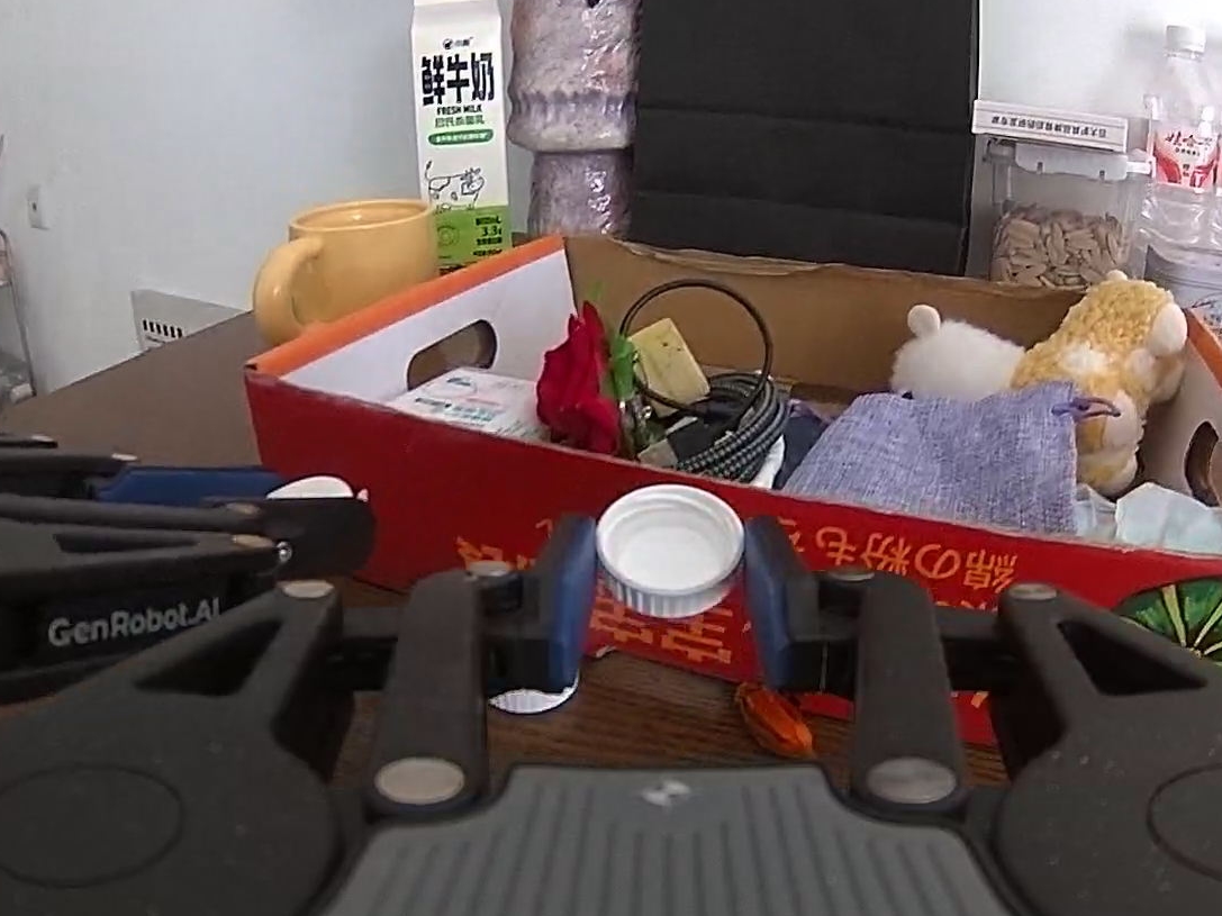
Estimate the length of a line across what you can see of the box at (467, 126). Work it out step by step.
Physical size ≈ 7.0 cm
Opposite edges: (417, 129), (505, 124)
Size in pixels = sqrt((505 - 417)^2 + (129 - 124)^2) = 88 px
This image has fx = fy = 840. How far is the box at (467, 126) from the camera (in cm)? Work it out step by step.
Depth = focal length * physical size / size in pixels = 840 * 7.0 / 88 = 66.8 cm
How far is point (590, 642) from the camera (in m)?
0.23
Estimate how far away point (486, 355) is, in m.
0.39
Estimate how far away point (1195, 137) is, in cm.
51.9
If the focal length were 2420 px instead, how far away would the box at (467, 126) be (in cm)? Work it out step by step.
Depth = focal length * physical size / size in pixels = 2420 * 7.0 / 88 = 192.5 cm
